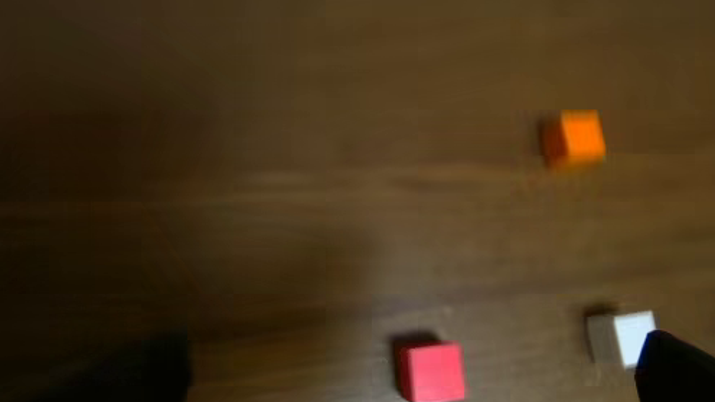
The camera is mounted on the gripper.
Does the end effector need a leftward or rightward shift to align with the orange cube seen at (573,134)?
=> right
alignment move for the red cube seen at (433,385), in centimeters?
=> right by 0.6 cm and down by 11.8 cm
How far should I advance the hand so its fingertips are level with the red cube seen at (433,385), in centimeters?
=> 9.3 cm
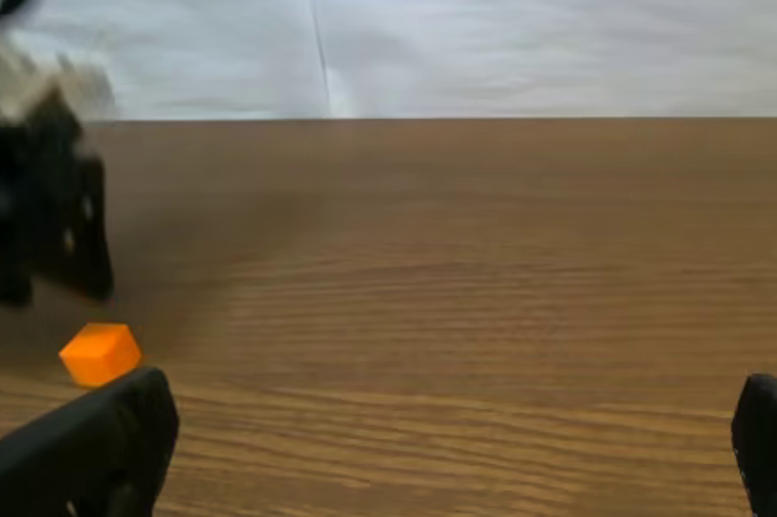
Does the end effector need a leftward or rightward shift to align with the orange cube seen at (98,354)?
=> left
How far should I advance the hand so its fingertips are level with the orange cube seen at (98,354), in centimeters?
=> 17.3 cm
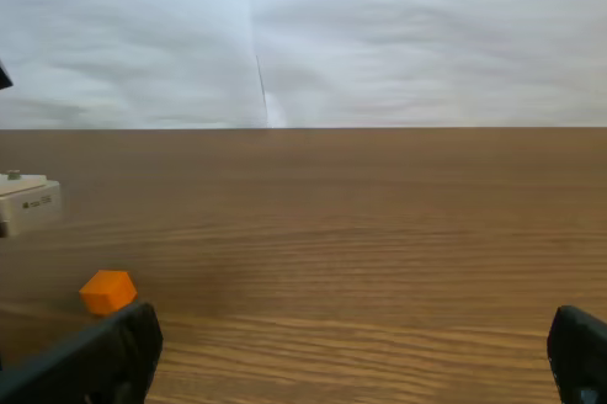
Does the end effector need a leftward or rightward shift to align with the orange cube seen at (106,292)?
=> left
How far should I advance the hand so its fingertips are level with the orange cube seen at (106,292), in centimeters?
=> 17.4 cm
